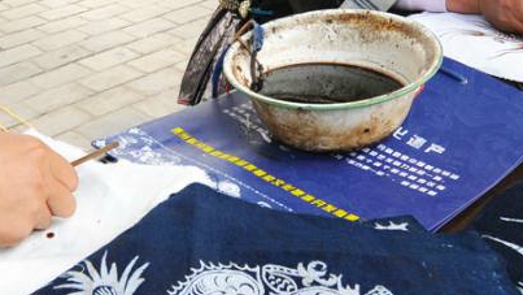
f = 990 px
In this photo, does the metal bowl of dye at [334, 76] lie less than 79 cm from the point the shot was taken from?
No

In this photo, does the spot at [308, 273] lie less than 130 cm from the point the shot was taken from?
Yes

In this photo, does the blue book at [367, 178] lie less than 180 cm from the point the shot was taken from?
Yes

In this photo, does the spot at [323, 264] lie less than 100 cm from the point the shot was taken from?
Yes

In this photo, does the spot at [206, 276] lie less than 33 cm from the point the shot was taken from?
No

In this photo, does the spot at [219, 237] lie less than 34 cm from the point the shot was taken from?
No

